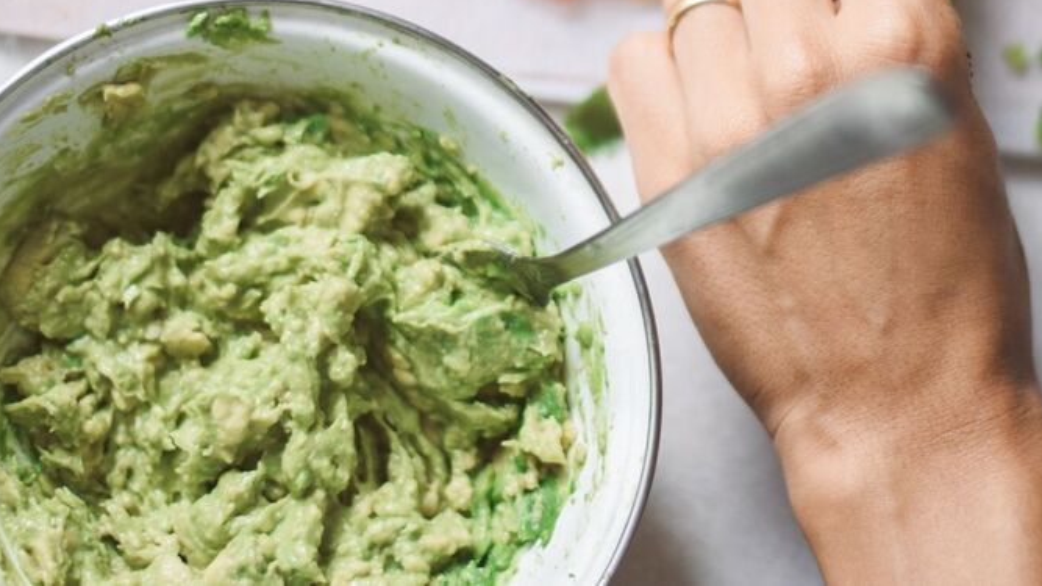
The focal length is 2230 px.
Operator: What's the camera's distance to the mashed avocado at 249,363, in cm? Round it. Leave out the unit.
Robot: 46
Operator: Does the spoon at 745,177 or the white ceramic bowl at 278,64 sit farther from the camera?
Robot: white ceramic bowl
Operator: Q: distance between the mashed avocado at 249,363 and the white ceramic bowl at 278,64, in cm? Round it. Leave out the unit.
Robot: 6
